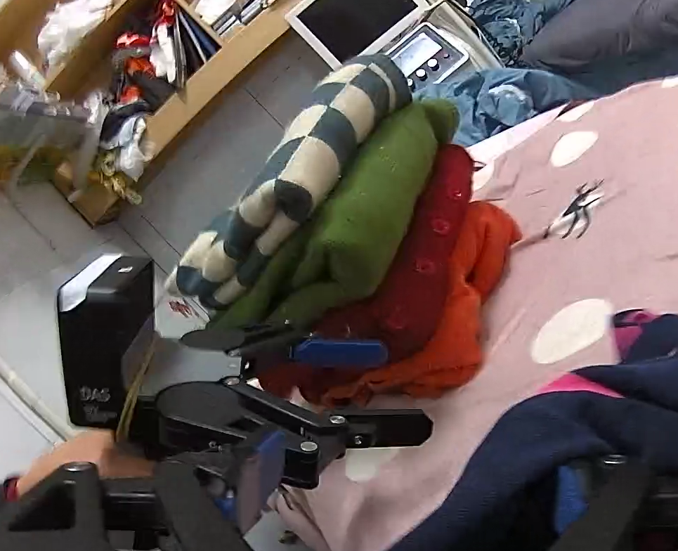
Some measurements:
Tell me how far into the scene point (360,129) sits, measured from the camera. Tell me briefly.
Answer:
It's 42.9 cm away.
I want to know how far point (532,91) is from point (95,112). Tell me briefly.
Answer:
About 121.5 cm.
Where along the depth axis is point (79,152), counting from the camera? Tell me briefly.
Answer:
Looks like 143.1 cm.
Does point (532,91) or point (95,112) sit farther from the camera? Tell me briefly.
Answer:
The more distant is point (95,112).
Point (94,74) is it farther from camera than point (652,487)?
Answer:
yes
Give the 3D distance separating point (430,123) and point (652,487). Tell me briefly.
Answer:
I'd say 46.9 cm.
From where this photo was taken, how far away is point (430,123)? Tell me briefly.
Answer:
The camera is 50.0 cm from point (430,123).
